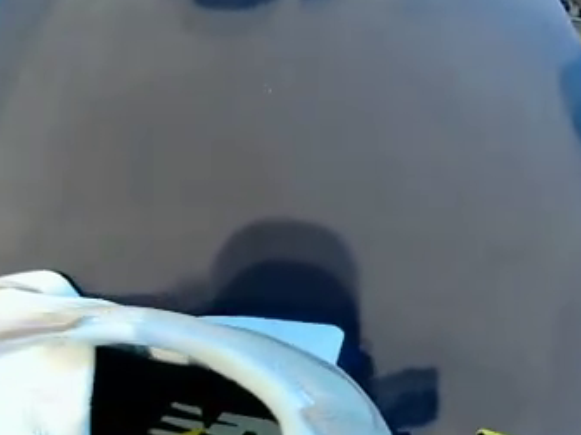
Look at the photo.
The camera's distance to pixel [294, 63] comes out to 21.6 cm.
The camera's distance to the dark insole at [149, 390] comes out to 12.8 cm.
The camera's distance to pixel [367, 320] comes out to 17.0 cm.
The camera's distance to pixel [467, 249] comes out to 18.2 cm.
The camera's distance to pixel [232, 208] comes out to 18.6 cm.
